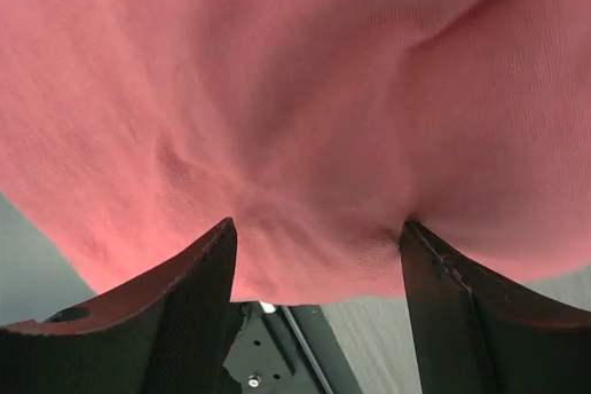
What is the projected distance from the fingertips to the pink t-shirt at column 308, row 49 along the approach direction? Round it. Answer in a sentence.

For the fingertips to be even with the pink t-shirt at column 308, row 49, the arm must advance 0.03 meters.

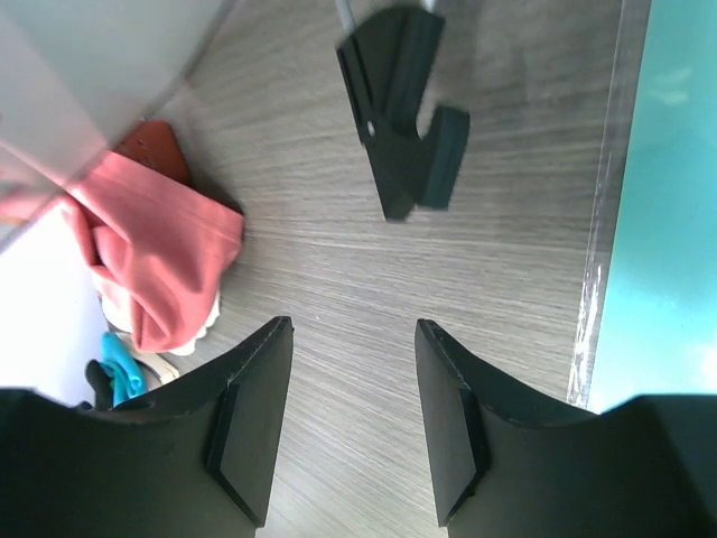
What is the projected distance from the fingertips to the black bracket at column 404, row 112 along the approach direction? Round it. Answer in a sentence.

For the fingertips to be even with the black bracket at column 404, row 112, the arm must advance 0.04 meters.

